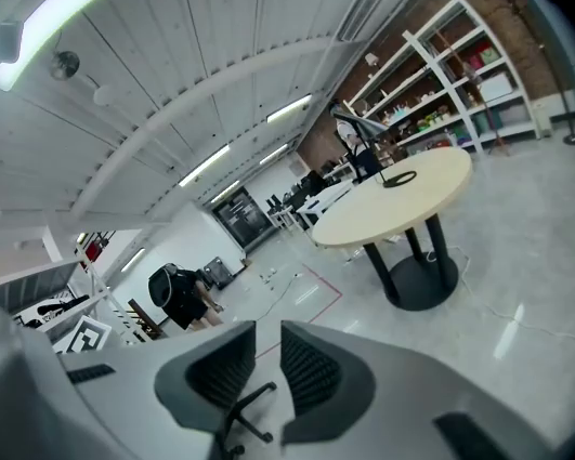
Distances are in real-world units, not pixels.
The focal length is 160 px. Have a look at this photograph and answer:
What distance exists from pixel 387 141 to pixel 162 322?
7.680m

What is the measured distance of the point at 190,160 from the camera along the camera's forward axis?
285.0cm

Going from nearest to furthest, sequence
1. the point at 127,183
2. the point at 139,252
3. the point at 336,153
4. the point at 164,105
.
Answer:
the point at 164,105 < the point at 127,183 < the point at 139,252 < the point at 336,153

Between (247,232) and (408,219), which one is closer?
(408,219)

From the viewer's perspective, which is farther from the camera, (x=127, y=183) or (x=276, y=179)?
(x=276, y=179)

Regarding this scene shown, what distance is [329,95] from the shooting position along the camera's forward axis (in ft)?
12.524

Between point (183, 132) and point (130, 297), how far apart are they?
5092 millimetres

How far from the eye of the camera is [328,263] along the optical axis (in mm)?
2056

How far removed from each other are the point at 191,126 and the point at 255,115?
1.549 metres

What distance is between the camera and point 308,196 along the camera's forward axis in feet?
6.451

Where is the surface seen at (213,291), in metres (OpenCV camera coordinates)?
(-2.175, 1.831, 4.318)

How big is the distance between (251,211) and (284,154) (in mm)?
2249

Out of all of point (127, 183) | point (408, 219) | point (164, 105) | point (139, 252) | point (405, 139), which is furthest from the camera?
point (139, 252)

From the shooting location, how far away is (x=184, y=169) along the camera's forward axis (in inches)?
115.60

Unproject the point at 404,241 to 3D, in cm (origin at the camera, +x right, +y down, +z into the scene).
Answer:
(114.1, 10.1, 141.7)

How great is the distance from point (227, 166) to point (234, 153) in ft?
1.931

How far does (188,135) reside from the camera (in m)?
2.211

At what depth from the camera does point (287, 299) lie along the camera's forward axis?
6.267 feet

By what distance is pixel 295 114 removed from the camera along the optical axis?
4.081 meters

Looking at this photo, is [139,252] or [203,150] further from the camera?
[139,252]

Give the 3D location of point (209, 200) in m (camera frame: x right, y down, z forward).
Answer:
(-2.353, -0.917, 4.580)

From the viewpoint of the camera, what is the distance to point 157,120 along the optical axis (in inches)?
53.21

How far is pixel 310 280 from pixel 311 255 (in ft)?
2.179
